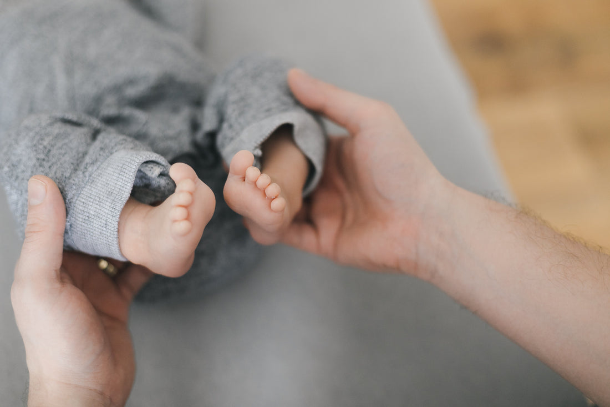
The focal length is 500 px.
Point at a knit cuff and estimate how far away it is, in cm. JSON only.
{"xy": [113, 199], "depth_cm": 27.8}
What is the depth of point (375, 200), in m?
0.389
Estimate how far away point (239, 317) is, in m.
0.380
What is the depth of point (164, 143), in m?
0.344
